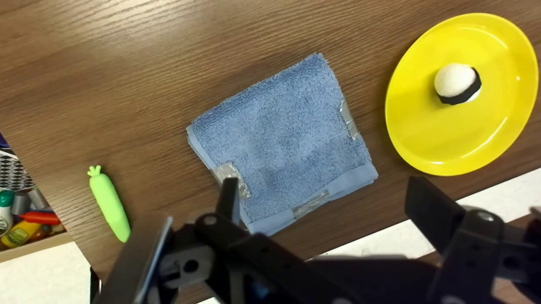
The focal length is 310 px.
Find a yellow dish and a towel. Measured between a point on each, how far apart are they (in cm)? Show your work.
Yellow dish: pixel (423, 122), depth ≈ 36.5 cm
Towel: pixel (282, 144), depth ≈ 34.2 cm
Offset across the image ≈ 16.8 cm
Depth offset = 36.5 - 34.2 = 2.3 cm
Straight-line distance = sqrt(offset across the image^2 + depth offset^2) = sqrt(16.8^2 + 2.3^2) = 17.0 cm
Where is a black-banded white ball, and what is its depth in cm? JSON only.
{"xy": [456, 81], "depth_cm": 31.8}
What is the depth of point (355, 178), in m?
0.357
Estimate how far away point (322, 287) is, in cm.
7.3
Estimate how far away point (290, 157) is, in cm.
34.7
